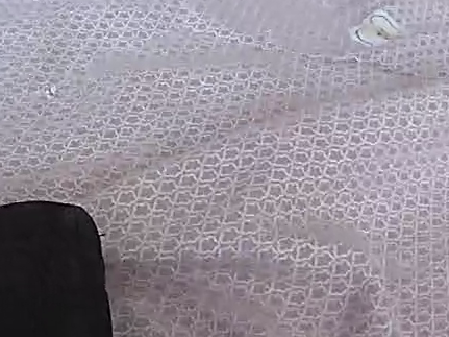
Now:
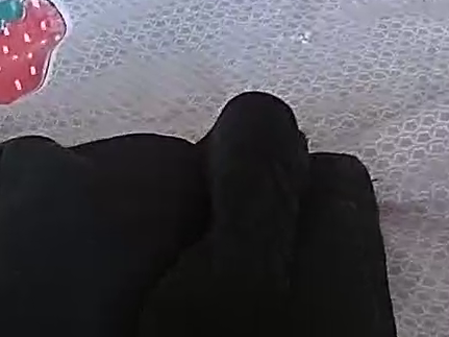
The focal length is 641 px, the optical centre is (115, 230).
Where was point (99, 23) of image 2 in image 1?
out of view
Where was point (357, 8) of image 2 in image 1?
[112, 61]
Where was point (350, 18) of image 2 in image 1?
[103, 71]
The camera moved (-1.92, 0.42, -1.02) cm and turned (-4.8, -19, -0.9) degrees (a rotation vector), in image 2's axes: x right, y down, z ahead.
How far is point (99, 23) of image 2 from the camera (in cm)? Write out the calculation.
In image 1: out of view, so can't triangulate
Depth by eye ≈ 26.9 cm
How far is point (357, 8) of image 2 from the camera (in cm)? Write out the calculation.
In image 1: (112, 61)
Lens distortion: too large to triangulate
Depth by eye ≈ 22.8 cm
